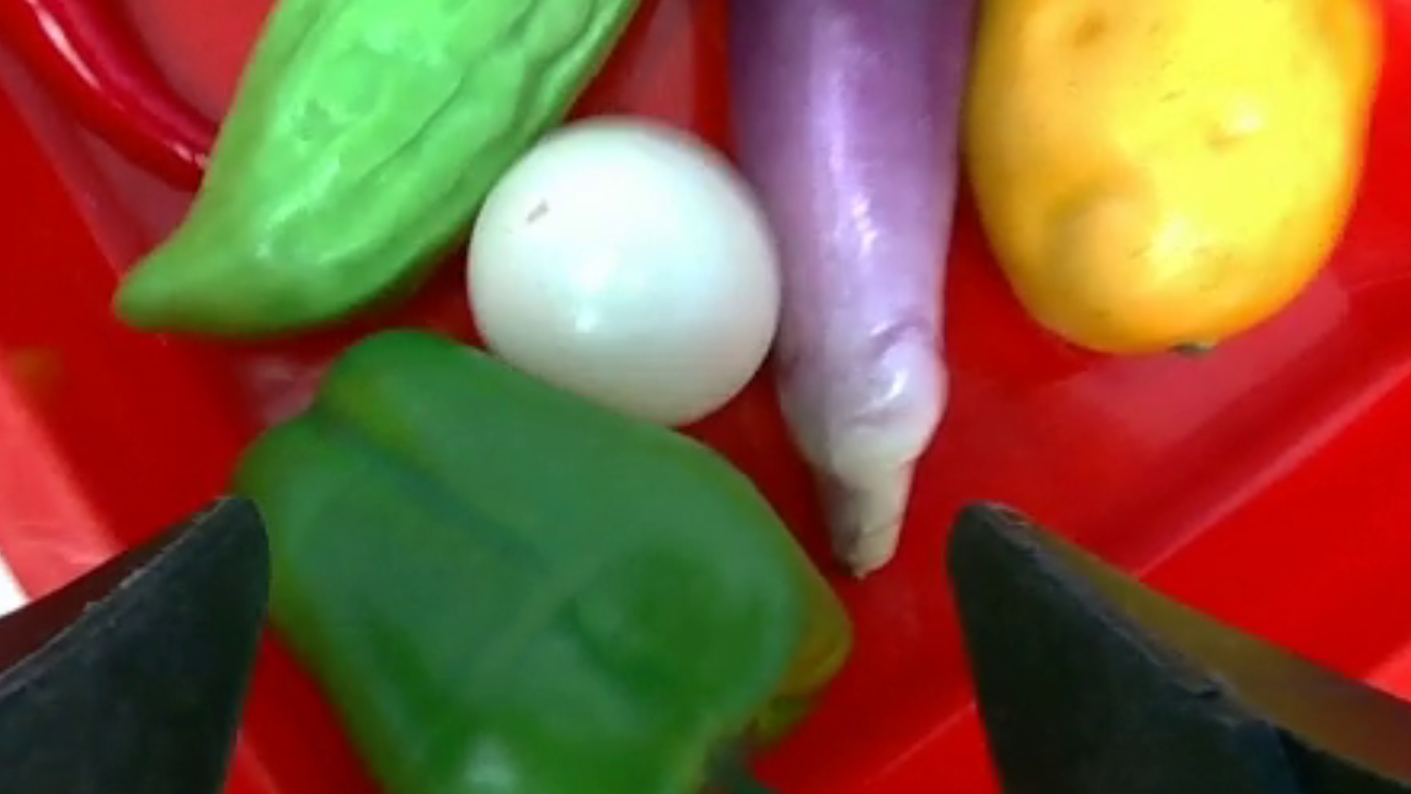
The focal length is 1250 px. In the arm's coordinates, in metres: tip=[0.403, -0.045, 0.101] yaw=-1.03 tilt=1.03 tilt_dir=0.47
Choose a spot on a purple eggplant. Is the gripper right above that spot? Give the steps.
Purple eggplant: at (852, 52)
Spot straight below the gripper: (603, 549)
Error right in the picture ≈ 0.041 m
Error up in the picture ≈ 0.082 m
Picture right, in the arm's axes = (cos(yaw), sin(yaw)) = (cos(-1.03), sin(-1.03)) = (0.515, -0.857)
Picture up, in the arm's axes = (-sin(yaw), cos(yaw)) = (0.857, 0.515)
Move = error right · picture right + error up · picture up = 0.041 · (0.515, -0.857) + 0.082 · (0.857, 0.515) = (0.091, 0.007) m
Goal = tip + move = (0.403, -0.045) + (0.091, 0.007) = (0.494, -0.038) m
Length of the move = √(0.091² + 0.007²) = 0.091 m
Lined up (within 0.02 m)? 0.091 ≥ 0.02, so no
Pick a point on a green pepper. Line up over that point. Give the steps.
Green pepper: at (532, 613)
Spot straight below the gripper: (603, 549)
Error right in the picture ≈ -0.010 m
Error up in the picture ≈ -0.008 m
Picture right, in the arm's axes = (cos(yaw), sin(yaw)) = (cos(-1.03), sin(-1.03)) = (0.515, -0.857)
Picture up, in the arm's axes = (-sin(yaw), cos(yaw)) = (0.857, 0.515)
Move = error right · picture right + error up · picture up = -0.010 · (0.515, -0.857) + (-0.008) · (0.857, 0.515) = (-0.012, 0.004) m
Goal = tip + move = (0.403, -0.045) + (-0.012, 0.004) = (0.391, -0.041) m
Length of the move = √((-0.012)² + 0.004²) = 0.013 m
Lined up before moving (within 0.02 m)? 0.013 < 0.02, so yes
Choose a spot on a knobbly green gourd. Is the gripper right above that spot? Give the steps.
Knobbly green gourd: at (446, 4)
Spot straight below the gripper: (603, 549)
Error right in the picture ≈ -0.024 m
Error up in the picture ≈ 0.084 m
Picture right, in the arm's axes = (cos(yaw), sin(yaw)) = (cos(-1.03), sin(-1.03)) = (0.515, -0.857)
Picture up, in the arm's axes = (-sin(yaw), cos(yaw)) = (0.857, 0.515)
Move = error right · picture right + error up · picture up = -0.024 · (0.515, -0.857) + 0.084 · (0.857, 0.515) = (0.060, 0.064) m
Goal = tip + move = (0.403, -0.045) + (0.060, 0.064) = (0.463, 0.019) m
Length of the move = √(0.060² + 0.064²) = 0.088 m
Lined up (within 0.02 m)? 0.088 ≥ 0.02, so no
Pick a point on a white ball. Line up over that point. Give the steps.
White ball: at (628, 267)
Spot straight below the gripper: (603, 549)
Error right in the picture ≈ 0.004 m
Error up in the picture ≈ 0.044 m
Picture right, in the arm's axes = (cos(yaw), sin(yaw)) = (cos(-1.03), sin(-1.03)) = (0.515, -0.857)
Picture up, in the arm's axes = (-sin(yaw), cos(yaw)) = (0.857, 0.515)
Move = error right · picture right + error up · picture up = 0.004 · (0.515, -0.857) + 0.044 · (0.857, 0.515) = (0.040, 0.019) m
Goal = tip + move = (0.403, -0.045) + (0.040, 0.019) = (0.443, -0.026) m
Length of the move = √(0.040² + 0.019²) = 0.044 m
Lined up before moving (within 0.02 m)? 0.044 ≥ 0.02, so no
